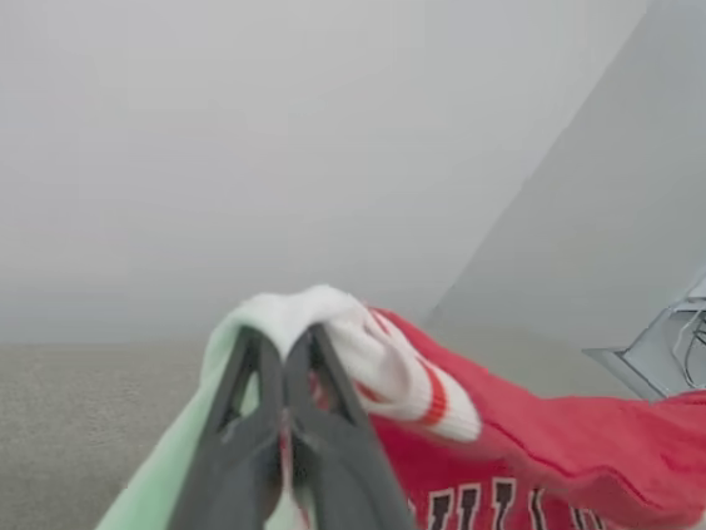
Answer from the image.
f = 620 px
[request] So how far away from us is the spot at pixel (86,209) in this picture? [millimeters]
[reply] About 419 millimeters.
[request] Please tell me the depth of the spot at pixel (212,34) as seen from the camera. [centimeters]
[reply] 39.1 centimeters, roughly.
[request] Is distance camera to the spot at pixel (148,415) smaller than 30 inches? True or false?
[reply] True
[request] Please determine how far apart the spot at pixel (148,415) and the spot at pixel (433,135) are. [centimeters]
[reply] It's about 36.7 centimeters.
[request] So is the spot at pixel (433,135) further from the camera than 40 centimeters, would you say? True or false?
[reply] True
